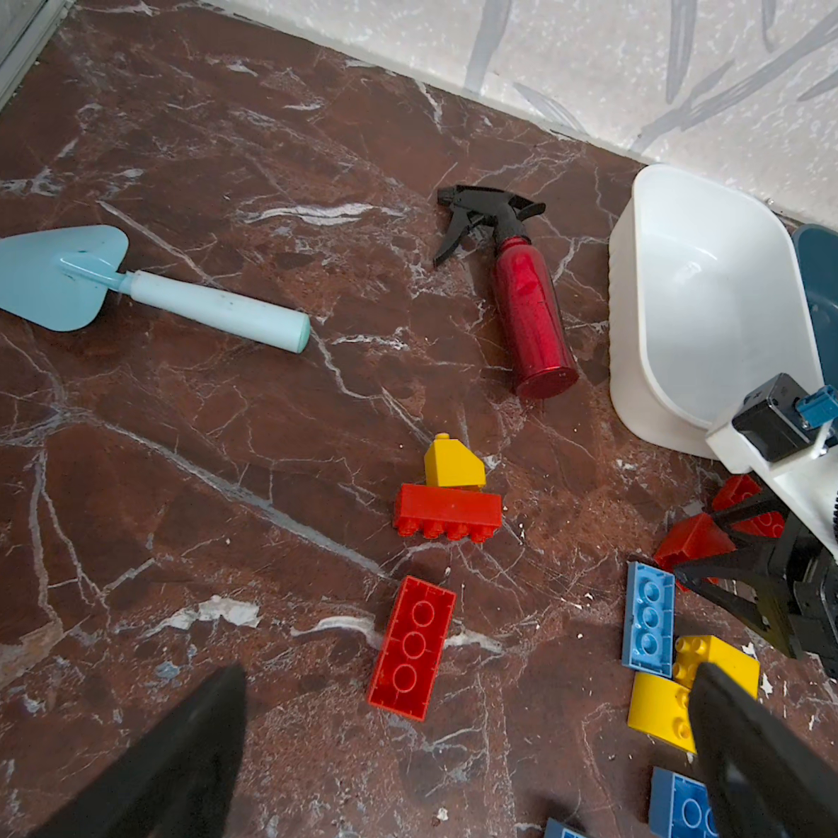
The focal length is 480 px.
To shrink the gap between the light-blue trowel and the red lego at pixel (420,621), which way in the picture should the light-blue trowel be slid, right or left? Right.
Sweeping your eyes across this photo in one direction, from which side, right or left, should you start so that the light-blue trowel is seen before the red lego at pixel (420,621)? Left.
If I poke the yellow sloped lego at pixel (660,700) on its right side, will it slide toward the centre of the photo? Yes.
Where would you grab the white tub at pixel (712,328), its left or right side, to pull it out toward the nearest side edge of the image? Right.
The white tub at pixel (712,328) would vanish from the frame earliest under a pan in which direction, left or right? Left.
